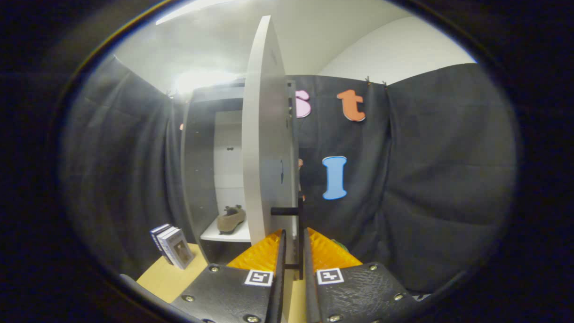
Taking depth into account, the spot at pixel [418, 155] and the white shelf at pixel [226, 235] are 0.99 m apart.
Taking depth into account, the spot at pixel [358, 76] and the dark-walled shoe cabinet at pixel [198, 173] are 1.41 m apart.
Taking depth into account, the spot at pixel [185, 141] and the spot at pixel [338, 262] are 0.53 m apart.
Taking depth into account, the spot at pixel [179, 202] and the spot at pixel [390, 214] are 1.37 m apart.
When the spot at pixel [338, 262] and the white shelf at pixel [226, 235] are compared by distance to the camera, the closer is the spot at pixel [338, 262].
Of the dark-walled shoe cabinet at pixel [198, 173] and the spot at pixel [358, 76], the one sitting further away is the spot at pixel [358, 76].
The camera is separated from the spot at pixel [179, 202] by 0.81 m.
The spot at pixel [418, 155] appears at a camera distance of 0.60 m.
